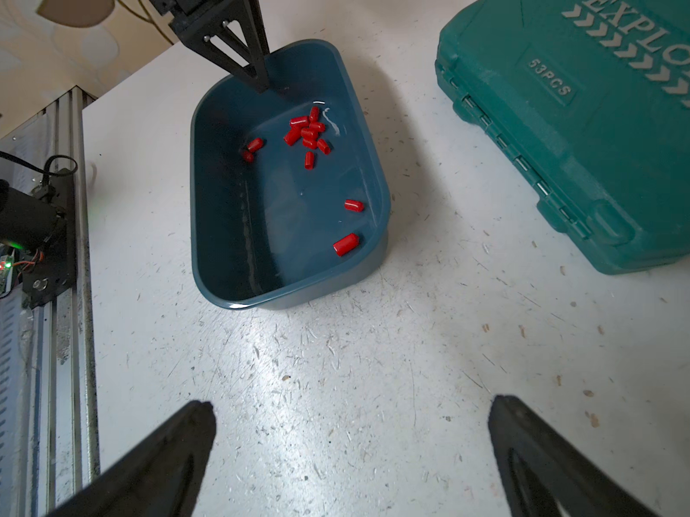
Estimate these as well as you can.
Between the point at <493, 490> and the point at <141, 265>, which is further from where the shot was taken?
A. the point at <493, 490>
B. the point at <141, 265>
B
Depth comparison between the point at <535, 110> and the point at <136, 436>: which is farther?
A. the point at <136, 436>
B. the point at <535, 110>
A
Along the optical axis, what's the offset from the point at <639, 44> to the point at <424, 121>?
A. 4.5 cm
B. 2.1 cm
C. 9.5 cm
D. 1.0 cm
C
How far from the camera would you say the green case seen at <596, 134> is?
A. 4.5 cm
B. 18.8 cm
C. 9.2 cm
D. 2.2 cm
B
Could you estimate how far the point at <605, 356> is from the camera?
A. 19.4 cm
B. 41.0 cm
A
